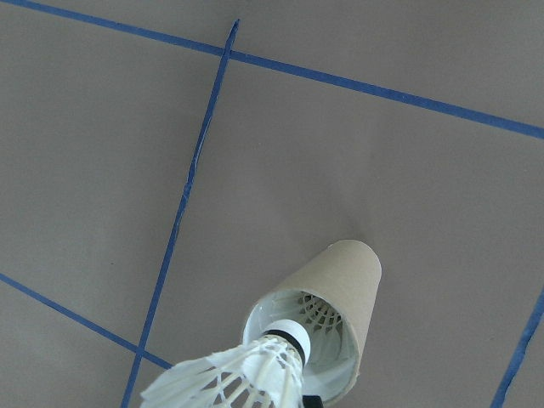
Q: Need the farther of point <14, 349> and point <410, 292> from the camera.
[A] point <14, 349>
[B] point <410, 292>
A: [A]
Q: Would you say point <13, 109> lies more than 30 cm from where the camera is?
[A] Yes
[B] No
A: [A]
Q: Please give distance of point <13, 109> from point <249, 225>.
[A] 39.5 cm
[B] 22.0 cm
A: [A]
Q: Camera-to-point <249, 225> range?
[A] 75.3 cm
[B] 46.8 cm
A: [B]
Q: Guess how far point <516, 51> is from the lens.
[A] 37.8 cm
[B] 9.5 cm
[C] 19.0 cm
A: [A]
Q: Please estimate how far point <354, 51> lies from point <410, 292>.
[A] 26.1 cm
[B] 59.4 cm
[C] 17.3 cm
[D] 39.4 cm
A: [A]
Q: How far is point <354, 51> from me, looking through this camera?
[A] 42.4 cm
[B] 19.9 cm
A: [A]
Q: What's the depth of point <256, 145> in this frame?
[A] 65.1 cm
[B] 91.8 cm
[C] 129.5 cm
[D] 46.1 cm
A: [D]
